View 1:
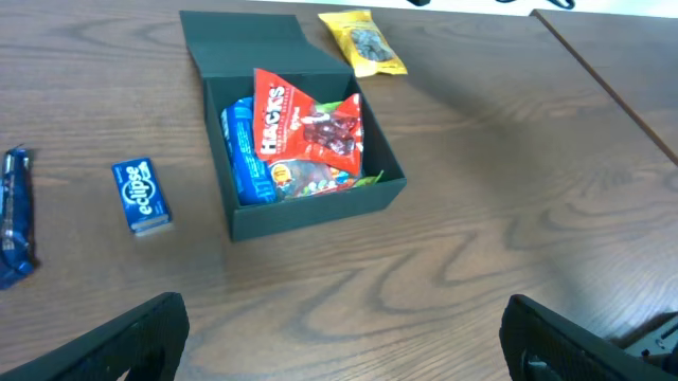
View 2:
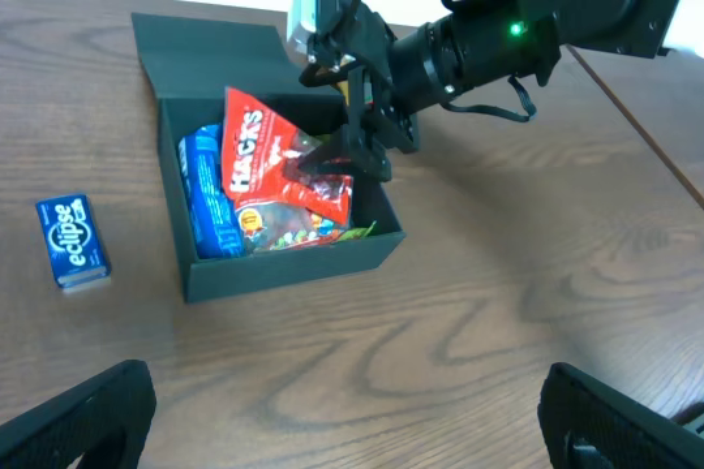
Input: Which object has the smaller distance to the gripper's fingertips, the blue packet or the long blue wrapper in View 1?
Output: The blue packet
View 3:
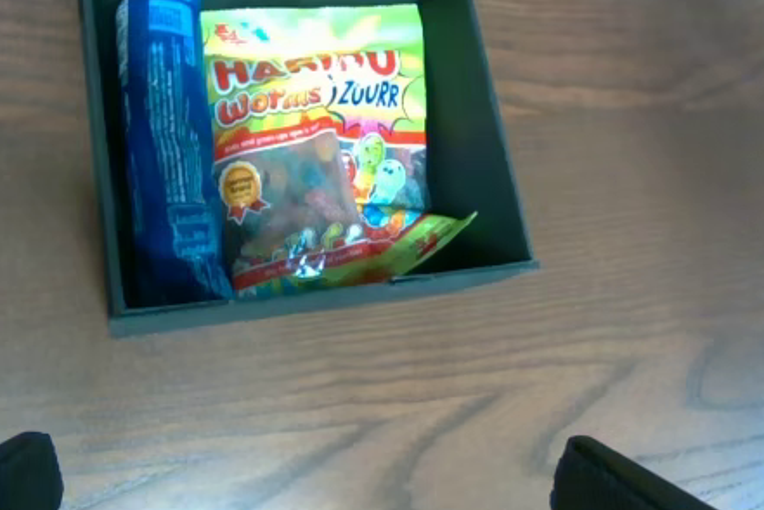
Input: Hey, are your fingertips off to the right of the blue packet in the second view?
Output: Yes
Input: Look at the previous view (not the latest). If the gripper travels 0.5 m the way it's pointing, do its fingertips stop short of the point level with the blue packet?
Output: No
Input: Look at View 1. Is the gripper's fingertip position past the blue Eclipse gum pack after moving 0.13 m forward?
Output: No
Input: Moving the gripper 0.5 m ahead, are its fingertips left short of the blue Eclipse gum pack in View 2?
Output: No
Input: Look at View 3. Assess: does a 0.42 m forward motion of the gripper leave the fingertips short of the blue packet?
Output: No
